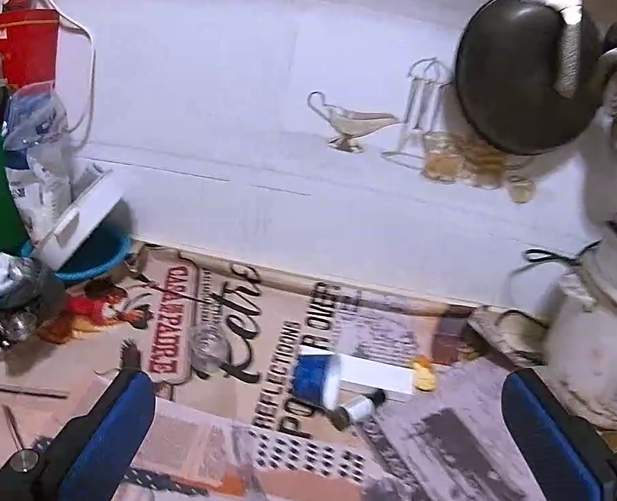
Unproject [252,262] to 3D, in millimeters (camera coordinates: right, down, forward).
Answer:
(-96, 19, 710)

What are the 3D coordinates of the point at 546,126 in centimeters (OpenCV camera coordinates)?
(32.6, -17.3, 49.3)

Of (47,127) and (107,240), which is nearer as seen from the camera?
(47,127)

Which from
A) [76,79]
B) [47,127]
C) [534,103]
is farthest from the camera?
[76,79]

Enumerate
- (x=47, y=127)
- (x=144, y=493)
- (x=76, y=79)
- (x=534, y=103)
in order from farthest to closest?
(x=76, y=79) → (x=47, y=127) → (x=534, y=103) → (x=144, y=493)

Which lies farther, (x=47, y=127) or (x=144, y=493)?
(x=47, y=127)

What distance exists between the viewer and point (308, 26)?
53.1 cm

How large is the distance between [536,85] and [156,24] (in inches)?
21.73

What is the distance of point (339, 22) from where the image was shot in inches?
20.61

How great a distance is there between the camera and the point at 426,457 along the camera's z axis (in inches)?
17.40

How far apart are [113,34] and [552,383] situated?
2.896 ft

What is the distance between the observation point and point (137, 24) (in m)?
0.55

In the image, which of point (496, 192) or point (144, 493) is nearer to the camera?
point (144, 493)

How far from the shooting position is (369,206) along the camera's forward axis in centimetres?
64.2

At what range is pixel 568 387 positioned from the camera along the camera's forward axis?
1.672 ft

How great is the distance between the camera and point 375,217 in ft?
2.13

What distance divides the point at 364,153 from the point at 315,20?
0.21m

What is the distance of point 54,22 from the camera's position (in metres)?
0.54

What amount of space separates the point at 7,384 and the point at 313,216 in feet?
1.69

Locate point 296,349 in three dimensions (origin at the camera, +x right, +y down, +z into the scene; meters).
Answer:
(-0.017, 0.142, 0.590)

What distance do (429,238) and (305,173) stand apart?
0.730 ft

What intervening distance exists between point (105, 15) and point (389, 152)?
20.15 inches

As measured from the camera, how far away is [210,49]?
56.1 cm
